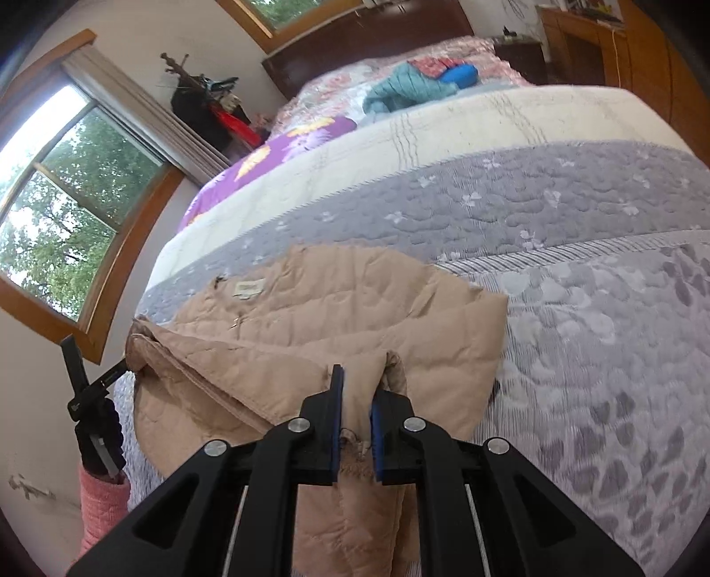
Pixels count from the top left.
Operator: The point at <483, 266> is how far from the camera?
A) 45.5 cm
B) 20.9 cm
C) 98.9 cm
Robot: B
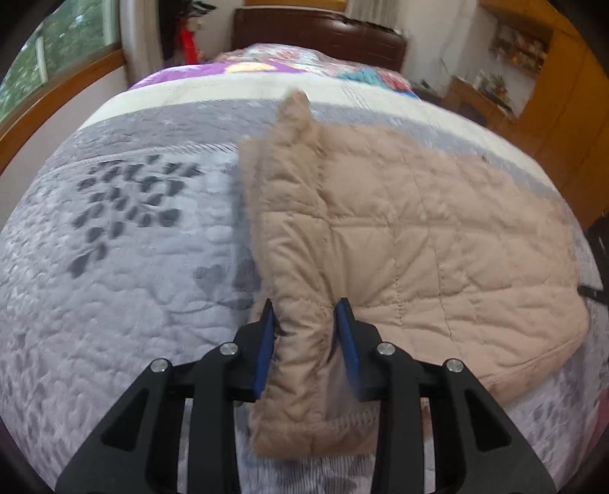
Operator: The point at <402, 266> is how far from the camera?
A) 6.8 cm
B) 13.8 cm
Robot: B
